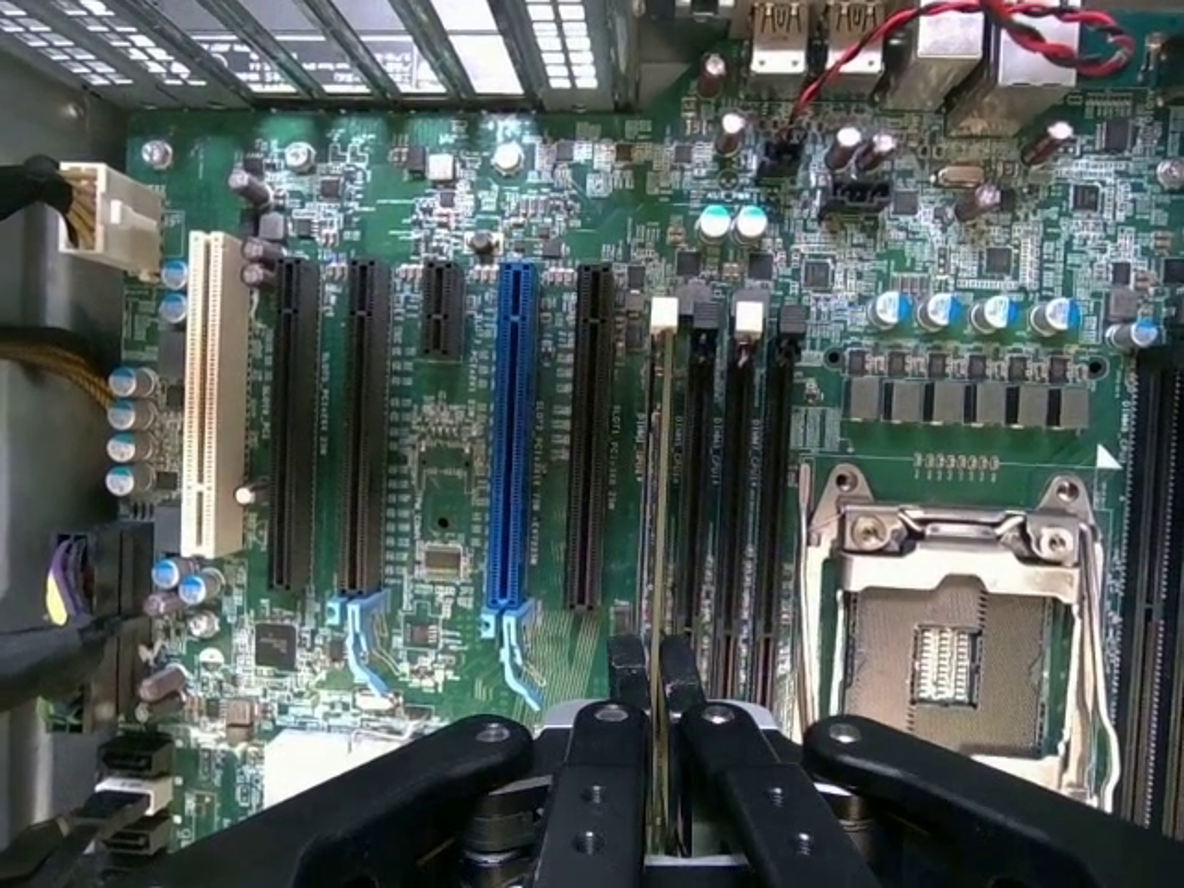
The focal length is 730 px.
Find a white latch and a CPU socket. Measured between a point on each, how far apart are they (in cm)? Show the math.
White latch: at (666, 315), depth ≈ 17.6 cm
CPU socket: at (948, 646), depth ≈ 18.8 cm
Offset across the image ≈ 11.2 cm
Depth offset = 18.8 - 17.6 = 1.2 cm
Straight-line distance = √(offset across the image² + depth offset²) = √(11.2² + 1.2²) = 11.3 cm
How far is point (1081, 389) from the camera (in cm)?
18.1
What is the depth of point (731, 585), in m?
0.19
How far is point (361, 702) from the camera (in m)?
0.20
